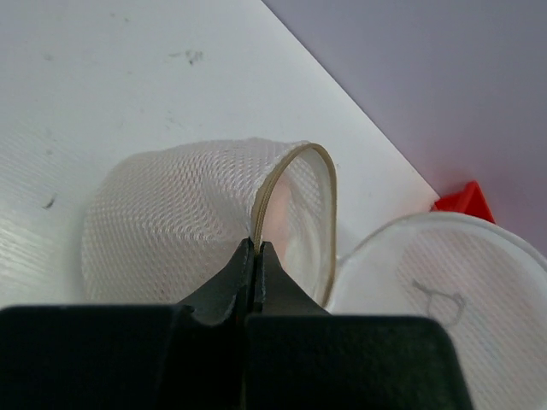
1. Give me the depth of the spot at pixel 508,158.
58.5 centimetres
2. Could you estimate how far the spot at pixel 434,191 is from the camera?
69.1 centimetres
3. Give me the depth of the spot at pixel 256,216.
15.1 centimetres
